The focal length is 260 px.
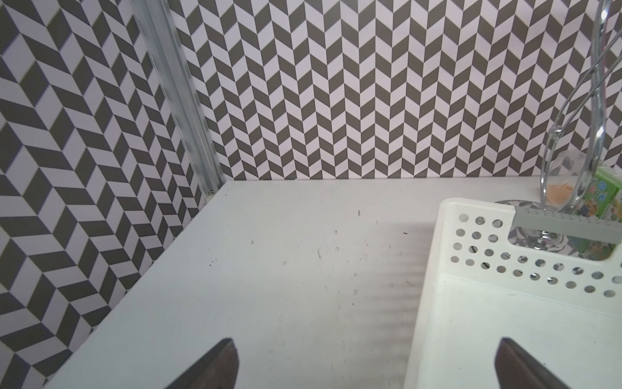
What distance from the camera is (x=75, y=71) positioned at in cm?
34.1

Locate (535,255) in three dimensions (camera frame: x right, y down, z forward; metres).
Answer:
(0.216, 0.054, 0.222)

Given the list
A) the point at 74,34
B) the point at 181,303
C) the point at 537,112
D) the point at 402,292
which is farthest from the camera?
the point at 537,112

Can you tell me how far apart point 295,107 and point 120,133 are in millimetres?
254

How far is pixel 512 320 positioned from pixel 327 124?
1.239 feet

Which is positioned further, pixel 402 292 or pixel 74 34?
pixel 74 34

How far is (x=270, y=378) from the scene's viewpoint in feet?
0.731

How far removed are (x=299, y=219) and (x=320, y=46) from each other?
10.24 inches

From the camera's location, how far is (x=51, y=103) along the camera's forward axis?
12.52 inches

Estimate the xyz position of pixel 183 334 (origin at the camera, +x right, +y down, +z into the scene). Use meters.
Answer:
(-0.121, 0.128, 0.272)

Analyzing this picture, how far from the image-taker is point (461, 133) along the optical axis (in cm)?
44.5

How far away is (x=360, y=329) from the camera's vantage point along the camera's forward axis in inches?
9.67

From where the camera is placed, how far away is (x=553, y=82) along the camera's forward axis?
0.381m

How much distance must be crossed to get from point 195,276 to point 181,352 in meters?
0.092

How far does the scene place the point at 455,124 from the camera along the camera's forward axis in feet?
1.442

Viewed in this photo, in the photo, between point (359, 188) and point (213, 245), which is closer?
point (213, 245)

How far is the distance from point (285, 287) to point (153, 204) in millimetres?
277

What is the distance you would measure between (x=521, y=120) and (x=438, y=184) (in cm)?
17.6

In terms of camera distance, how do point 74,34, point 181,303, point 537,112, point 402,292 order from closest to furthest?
1. point 402,292
2. point 181,303
3. point 74,34
4. point 537,112

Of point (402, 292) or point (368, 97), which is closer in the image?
point (402, 292)

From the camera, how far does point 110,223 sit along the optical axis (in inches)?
14.88

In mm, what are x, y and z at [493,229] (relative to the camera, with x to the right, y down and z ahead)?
(179, 31, 232)

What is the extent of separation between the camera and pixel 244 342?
252 millimetres
